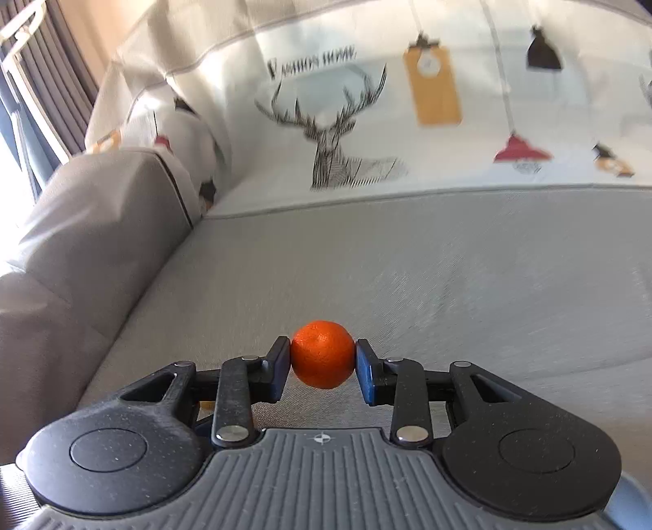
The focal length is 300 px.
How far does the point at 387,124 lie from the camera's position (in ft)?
1.191

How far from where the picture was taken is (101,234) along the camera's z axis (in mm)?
248

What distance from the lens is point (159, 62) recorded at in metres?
0.355

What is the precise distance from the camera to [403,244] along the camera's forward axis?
0.267 metres

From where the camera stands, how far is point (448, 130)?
0.339 metres

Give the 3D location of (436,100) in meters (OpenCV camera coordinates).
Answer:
(0.145, -0.224, 0.327)

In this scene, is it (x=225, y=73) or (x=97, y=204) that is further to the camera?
(x=225, y=73)

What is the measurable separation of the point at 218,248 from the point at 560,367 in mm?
353

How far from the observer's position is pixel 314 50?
1.087 ft

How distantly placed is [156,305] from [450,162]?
373 millimetres

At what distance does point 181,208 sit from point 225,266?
4.50 inches

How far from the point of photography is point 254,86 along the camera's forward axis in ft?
1.227

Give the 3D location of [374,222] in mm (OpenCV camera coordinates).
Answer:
(51, -52, 298)

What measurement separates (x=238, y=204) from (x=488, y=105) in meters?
0.365

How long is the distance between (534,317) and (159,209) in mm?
384

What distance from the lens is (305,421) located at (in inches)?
7.34

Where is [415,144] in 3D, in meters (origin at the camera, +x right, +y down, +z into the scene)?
(0.118, -0.166, 0.353)

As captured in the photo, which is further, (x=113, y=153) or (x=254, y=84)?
(x=254, y=84)

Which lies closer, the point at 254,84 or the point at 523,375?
the point at 523,375

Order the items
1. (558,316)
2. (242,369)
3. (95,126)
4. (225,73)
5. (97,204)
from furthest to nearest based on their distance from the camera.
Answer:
(95,126) → (225,73) → (97,204) → (558,316) → (242,369)

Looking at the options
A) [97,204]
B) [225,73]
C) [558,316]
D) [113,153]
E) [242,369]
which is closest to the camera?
[242,369]

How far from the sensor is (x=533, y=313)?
18.1 centimetres

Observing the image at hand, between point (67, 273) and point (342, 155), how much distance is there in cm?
35.1
